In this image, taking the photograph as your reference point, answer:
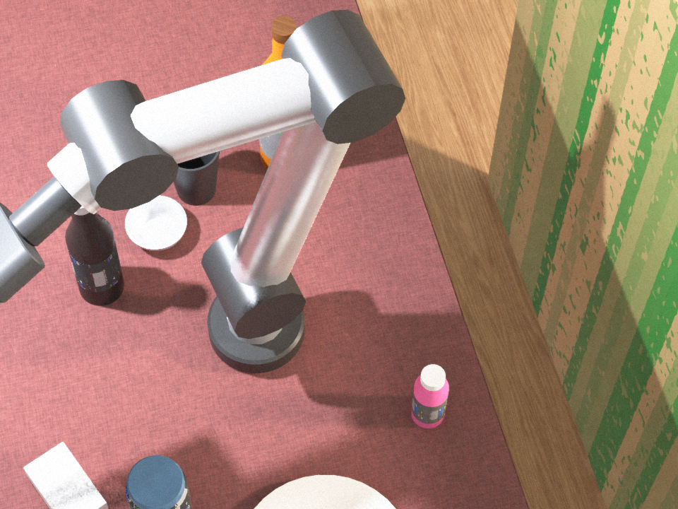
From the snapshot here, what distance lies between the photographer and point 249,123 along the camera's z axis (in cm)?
174.5

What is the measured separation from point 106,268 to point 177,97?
0.420 meters

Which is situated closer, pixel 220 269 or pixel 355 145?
pixel 220 269

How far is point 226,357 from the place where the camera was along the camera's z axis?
2135 mm

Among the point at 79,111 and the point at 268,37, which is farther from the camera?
the point at 268,37

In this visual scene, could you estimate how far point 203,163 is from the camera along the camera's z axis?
2273 mm

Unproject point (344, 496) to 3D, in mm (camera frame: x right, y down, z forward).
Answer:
(7, 300, 2062)

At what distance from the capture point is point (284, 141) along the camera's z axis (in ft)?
5.998

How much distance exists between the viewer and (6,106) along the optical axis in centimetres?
234.5

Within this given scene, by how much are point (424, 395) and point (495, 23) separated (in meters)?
1.657

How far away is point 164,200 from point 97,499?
430 mm

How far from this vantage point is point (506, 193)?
322.9 cm

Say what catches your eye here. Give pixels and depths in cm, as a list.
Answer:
- jar (157,485): 194.6 cm
- bottle (94,258): 208.4 cm

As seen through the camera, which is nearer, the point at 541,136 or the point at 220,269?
the point at 220,269

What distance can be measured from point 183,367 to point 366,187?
363 mm

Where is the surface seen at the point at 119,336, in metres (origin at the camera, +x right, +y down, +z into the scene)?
(-0.288, 0.107, 2.176)

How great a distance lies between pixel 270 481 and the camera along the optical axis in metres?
2.083

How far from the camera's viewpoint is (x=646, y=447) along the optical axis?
269.9 centimetres
